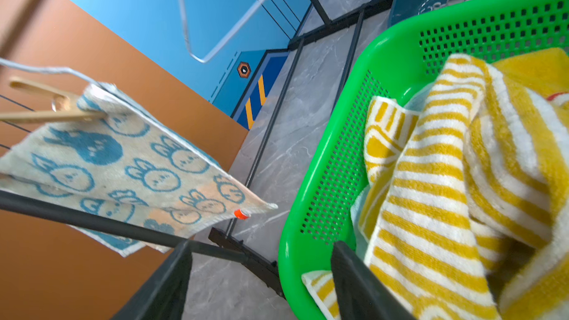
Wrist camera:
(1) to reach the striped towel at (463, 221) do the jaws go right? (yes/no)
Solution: yes
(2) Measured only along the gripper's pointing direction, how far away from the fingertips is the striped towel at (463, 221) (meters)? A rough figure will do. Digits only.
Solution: 0.04
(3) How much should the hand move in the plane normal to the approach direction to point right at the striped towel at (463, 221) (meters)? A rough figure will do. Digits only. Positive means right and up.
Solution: (0.13, -0.02)
